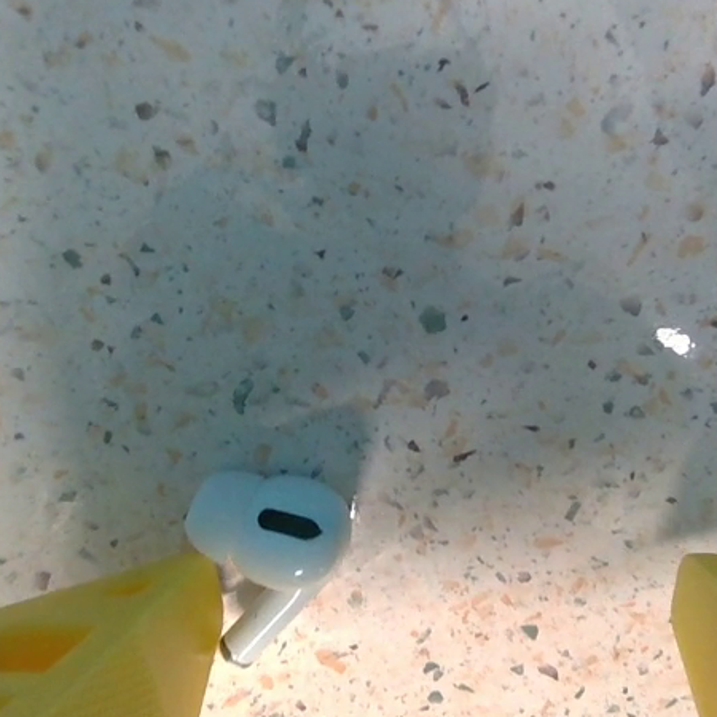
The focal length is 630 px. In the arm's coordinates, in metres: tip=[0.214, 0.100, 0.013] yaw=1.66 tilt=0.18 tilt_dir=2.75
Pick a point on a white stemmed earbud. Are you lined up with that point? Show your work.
White stemmed earbud: at (281, 528)
Going straight down, the gripper lands at: (443, 562)
Offset right in the picture ≈ -0.022 m
Offset up in the picture ≈ 0.016 m
Picture right, in the arm's axes = (cos(yaw), sin(yaw)) = (cos(1.66), sin(1.66)) = (-0.089, 0.996)
Picture up, in the arm's axes = (-sin(yaw), cos(yaw)) = (-0.996, -0.089)
Move = offset right · picture right + offset up · picture up = -0.022 · (-0.089, 0.996) + 0.016 · (-0.996, -0.089) = (-0.014, -0.023) m
Target = tip + move = (0.214, 0.100) + (-0.014, -0.023) = (0.200, 0.077) m
Length of the move = √((-0.014)² + (-0.023)²) = 0.027 m
Lined up (within 0.02 m)? 0.027 ≥ 0.02, so no
